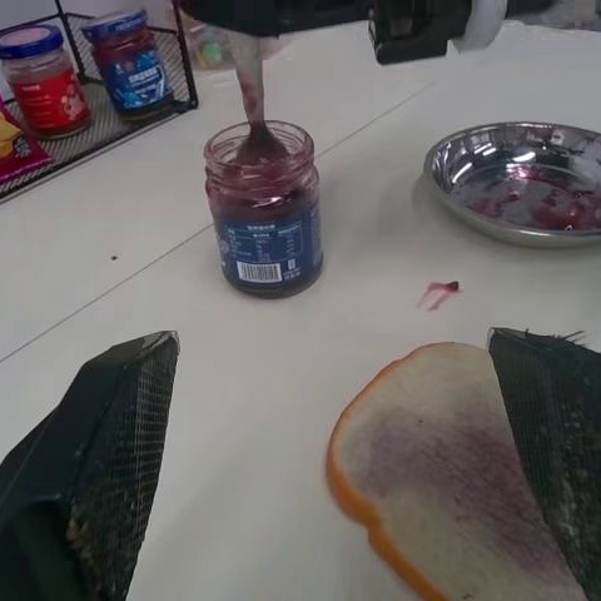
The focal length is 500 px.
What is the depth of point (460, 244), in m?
0.296
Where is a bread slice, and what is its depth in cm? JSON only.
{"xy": [426, 470], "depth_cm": 18.0}
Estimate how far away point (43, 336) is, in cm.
26.8
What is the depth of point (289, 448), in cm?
20.5
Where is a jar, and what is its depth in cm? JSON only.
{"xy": [264, 203], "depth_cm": 23.1}
